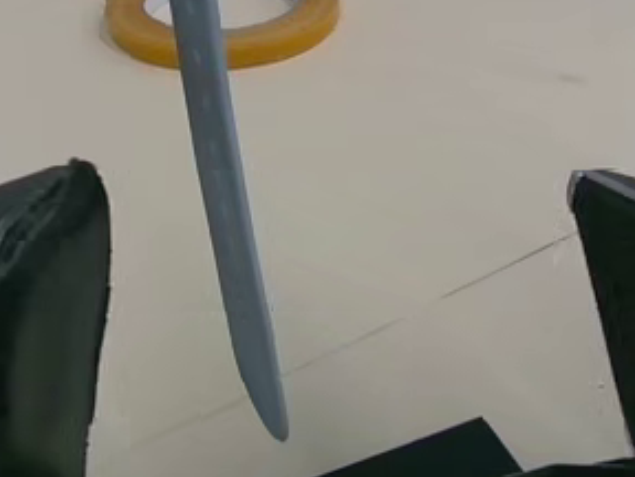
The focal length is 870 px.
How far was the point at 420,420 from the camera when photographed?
235 millimetres

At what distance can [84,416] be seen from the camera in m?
0.081

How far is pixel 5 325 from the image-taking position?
0.199 ft

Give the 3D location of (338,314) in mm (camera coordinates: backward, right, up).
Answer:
(-266, 6, -22)

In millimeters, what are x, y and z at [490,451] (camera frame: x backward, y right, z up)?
(-226, 42, -52)

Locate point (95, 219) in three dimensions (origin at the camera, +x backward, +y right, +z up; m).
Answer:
(-0.086, -0.022, 0.002)

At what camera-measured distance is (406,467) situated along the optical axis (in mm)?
222

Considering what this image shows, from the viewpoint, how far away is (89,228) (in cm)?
8.3

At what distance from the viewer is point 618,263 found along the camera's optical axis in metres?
0.089

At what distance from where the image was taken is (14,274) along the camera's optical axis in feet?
0.212

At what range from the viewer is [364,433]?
23.2cm

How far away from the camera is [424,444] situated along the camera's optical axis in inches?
8.95
